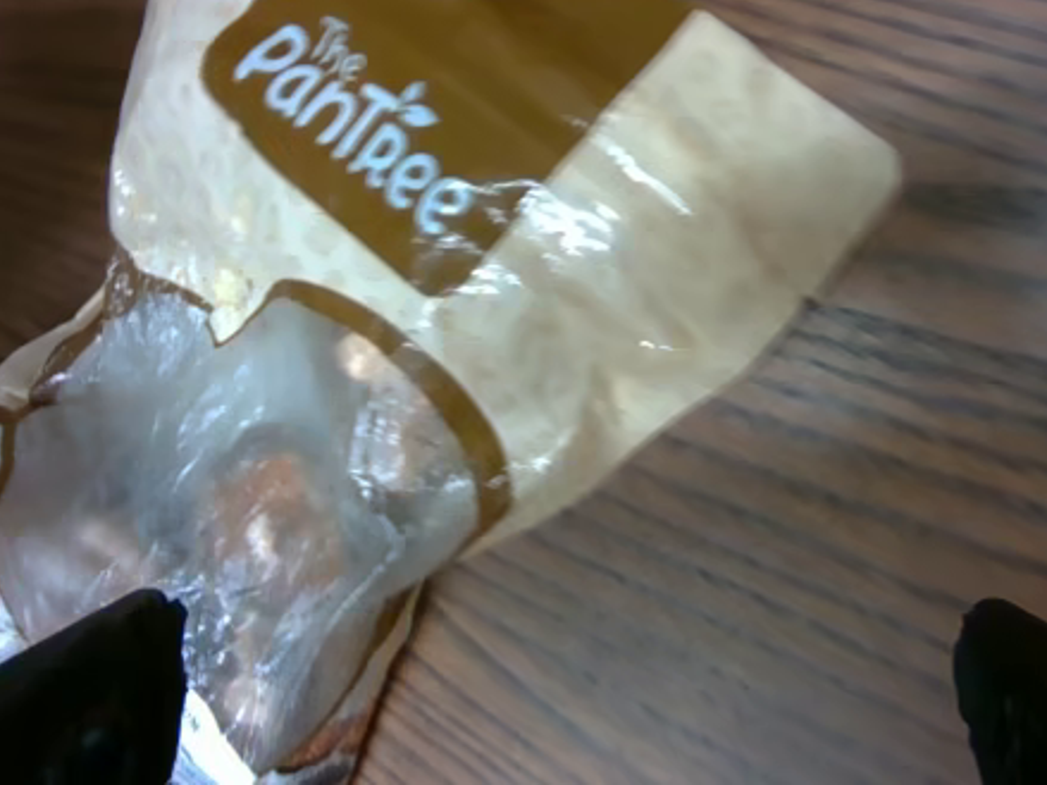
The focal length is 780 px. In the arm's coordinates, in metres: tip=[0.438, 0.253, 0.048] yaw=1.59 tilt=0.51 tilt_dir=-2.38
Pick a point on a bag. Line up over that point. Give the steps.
Bag: at (492, 201)
Going straight down, the gripper lands at: (691, 523)
Gap right in the picture ≈ -0.026 m
Gap up in the picture ≈ 0.058 m
Picture right, in the arm's axes = (cos(yaw), sin(yaw)) = (cos(1.59), sin(1.59)) = (-0.019, 1.000)
Picture up, in the arm's axes = (-sin(yaw), cos(yaw)) = (-1.000, -0.019)
Move = gap right × picture right + gap up × picture up = -0.026 × (-0.019, 1.000) + 0.058 × (-1.000, -0.019) = (-0.058, -0.027) m
Target = tip + move = (0.438, 0.253) + (-0.058, -0.027) = (0.380, 0.226) m
Length of the move = √((-0.058)² + (-0.027)²) = 0.064 m
Lined up before moving (within 0.02 m)? 0.064 ≥ 0.02, so no
